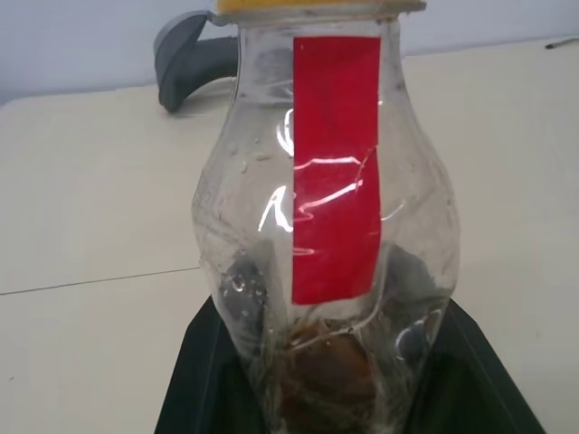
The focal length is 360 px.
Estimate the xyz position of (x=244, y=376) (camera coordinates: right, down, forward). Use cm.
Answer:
(-0.8, 2.9, 6.4)

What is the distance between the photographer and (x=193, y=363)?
0.060 m

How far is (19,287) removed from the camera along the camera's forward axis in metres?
0.226

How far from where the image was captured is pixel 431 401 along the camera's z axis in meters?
0.065

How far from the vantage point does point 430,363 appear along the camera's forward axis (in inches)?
2.59

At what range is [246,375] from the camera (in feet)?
0.214

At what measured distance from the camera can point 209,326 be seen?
0.221 feet

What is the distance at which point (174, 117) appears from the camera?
1.330ft

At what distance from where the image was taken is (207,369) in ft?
0.193

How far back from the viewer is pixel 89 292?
0.217 m
